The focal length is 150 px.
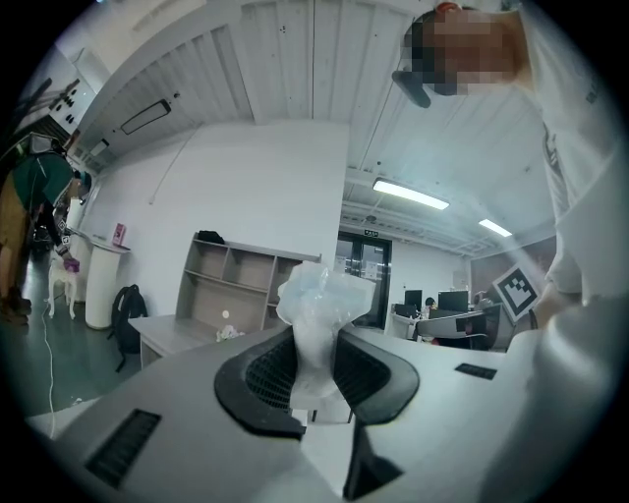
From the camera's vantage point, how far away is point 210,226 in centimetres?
100.6

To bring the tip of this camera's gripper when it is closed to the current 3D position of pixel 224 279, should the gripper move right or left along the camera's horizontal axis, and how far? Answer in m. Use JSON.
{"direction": "left", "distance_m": 0.550}

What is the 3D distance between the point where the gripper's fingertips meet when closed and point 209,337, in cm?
92.8

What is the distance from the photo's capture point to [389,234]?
11.181 ft

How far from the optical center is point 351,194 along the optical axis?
8.414ft

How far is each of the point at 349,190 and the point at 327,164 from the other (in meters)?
1.44

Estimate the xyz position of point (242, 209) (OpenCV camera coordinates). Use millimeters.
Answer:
(-544, -317, 1043)

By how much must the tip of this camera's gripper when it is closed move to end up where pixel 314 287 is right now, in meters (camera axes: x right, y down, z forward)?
(-0.007, -0.029, -0.011)

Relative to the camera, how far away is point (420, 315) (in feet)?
7.24

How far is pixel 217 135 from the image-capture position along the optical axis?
1.29 metres

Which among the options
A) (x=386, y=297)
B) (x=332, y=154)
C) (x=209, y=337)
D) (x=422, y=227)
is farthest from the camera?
(x=386, y=297)

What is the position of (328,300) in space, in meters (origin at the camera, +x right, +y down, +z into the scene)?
(0.010, 0.033, 0.096)

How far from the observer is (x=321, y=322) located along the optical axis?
9.0cm

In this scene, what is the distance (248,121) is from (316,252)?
1.81m

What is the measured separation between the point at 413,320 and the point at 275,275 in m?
2.78

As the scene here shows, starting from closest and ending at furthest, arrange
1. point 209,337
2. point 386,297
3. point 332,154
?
point 209,337 < point 332,154 < point 386,297

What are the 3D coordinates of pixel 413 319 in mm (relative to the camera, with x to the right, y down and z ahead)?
(1872, 1291, 2321)

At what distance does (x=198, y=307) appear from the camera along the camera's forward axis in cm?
85.9

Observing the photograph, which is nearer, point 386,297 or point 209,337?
point 209,337

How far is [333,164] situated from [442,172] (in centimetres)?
177.8

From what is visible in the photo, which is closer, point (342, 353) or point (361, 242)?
point (342, 353)

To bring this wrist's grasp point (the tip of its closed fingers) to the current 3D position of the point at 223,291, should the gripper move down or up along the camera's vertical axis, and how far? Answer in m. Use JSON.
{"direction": "down", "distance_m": 0.220}

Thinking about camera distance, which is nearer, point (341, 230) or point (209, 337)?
point (209, 337)

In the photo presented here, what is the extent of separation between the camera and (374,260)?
364.2 cm

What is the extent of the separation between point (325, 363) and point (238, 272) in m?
0.99

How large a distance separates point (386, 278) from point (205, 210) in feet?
12.65

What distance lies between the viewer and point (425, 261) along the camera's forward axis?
11.536 ft
